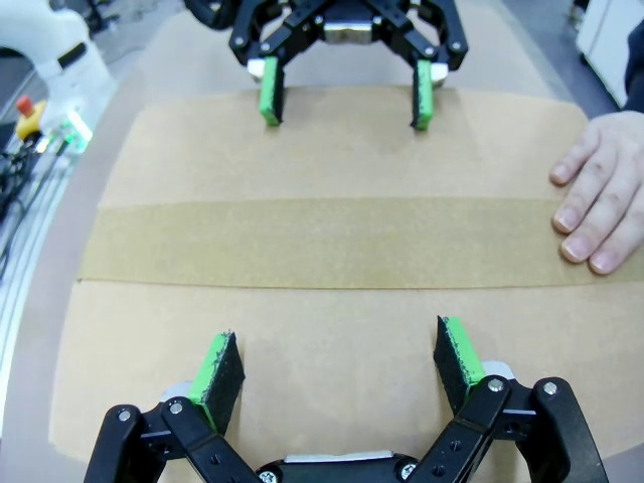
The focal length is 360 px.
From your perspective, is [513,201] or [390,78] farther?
[390,78]

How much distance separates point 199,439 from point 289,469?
0.077 ft

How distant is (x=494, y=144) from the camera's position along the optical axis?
20.6 centimetres

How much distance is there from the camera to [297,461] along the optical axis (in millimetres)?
79

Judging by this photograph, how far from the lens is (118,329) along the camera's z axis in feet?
0.49

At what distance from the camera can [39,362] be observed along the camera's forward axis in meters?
0.26

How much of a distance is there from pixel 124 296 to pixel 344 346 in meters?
0.11

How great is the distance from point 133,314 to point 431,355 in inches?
5.22

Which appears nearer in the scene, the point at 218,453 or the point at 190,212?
the point at 218,453

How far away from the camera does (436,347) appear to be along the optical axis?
134mm

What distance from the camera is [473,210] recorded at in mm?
182

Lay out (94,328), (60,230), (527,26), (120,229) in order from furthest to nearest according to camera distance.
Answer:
(527,26) → (60,230) → (120,229) → (94,328)

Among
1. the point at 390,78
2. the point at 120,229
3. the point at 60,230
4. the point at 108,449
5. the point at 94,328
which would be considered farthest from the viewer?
the point at 390,78

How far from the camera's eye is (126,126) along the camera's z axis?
0.39 m

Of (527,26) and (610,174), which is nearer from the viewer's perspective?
(610,174)

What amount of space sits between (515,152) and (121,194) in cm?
23.9

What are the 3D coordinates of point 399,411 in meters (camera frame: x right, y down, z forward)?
(0.029, 0.061, 0.127)

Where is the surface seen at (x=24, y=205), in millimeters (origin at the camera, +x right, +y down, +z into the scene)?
(-543, -78, 508)

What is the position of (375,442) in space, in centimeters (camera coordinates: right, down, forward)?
(2.0, 7.2, 12.2)

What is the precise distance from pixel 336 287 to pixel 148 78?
1.483ft

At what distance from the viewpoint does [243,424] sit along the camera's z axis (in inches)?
5.03

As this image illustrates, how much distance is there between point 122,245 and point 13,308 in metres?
0.47

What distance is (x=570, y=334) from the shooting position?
13.5 centimetres
